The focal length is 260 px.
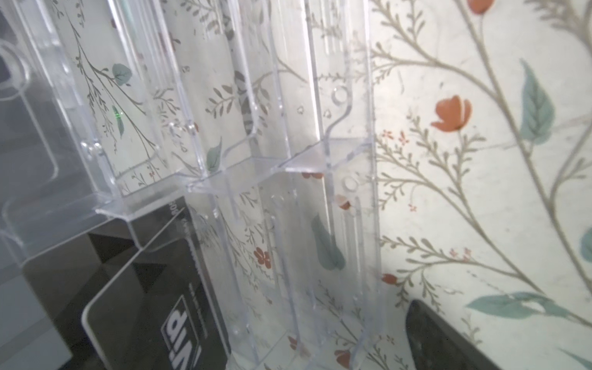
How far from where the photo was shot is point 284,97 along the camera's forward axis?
4.67 inches

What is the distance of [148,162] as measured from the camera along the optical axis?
8.15 inches

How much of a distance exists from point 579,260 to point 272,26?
132 millimetres

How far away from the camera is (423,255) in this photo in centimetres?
11.8

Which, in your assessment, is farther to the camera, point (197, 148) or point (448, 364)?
point (197, 148)

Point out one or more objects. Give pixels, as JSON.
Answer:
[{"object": "clear box", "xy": [266, 136]}, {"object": "thin black card", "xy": [162, 321]}]

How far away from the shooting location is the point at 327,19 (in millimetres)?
96

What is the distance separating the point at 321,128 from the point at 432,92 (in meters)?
0.043

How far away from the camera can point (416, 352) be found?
97 millimetres

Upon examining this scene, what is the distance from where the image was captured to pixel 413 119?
9.7 cm

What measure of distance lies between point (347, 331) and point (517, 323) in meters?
0.082

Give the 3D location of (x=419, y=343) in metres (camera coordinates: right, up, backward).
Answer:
(0.040, -0.049, -0.094)

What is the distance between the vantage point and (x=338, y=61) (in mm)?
101

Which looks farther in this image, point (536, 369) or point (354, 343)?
point (354, 343)

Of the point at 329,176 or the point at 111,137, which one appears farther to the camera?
the point at 111,137

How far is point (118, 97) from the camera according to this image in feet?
0.633

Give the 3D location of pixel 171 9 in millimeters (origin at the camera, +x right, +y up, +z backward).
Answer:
(-67, 89, -130)
